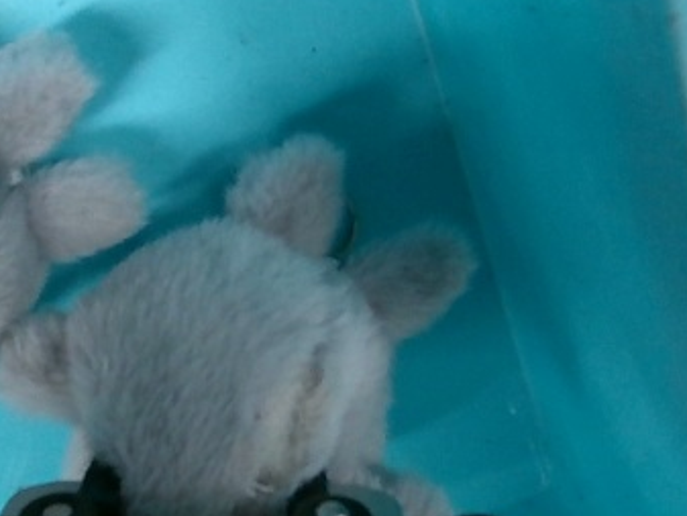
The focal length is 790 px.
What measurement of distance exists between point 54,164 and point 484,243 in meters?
0.110

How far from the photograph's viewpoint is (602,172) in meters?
0.125

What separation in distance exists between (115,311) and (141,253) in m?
0.014

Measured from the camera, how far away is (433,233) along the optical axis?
189 mm

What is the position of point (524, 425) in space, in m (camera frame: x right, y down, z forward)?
(0.052, 0.048, 0.241)

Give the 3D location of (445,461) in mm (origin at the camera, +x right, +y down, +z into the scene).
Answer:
(29, 59, 243)

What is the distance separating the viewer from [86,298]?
15.0cm

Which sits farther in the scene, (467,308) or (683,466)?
(467,308)

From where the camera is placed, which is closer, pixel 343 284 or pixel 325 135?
pixel 343 284

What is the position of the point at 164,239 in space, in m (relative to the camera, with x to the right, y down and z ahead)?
(-0.036, -0.004, 0.156)

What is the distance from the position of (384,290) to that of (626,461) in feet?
0.198

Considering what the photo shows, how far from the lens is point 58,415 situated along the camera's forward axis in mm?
157

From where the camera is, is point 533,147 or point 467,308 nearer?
point 533,147

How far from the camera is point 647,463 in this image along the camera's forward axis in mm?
161

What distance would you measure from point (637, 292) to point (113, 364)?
3.49 inches

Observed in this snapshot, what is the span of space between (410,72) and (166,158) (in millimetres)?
62

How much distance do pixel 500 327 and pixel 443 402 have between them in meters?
0.028

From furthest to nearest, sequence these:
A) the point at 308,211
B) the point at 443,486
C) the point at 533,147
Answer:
1. the point at 443,486
2. the point at 308,211
3. the point at 533,147

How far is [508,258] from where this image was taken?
0.657 ft

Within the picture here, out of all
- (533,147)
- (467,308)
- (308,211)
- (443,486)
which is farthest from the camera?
(443,486)

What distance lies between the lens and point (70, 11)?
167mm

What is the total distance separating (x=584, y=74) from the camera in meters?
0.117

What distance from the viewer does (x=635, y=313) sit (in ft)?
0.447
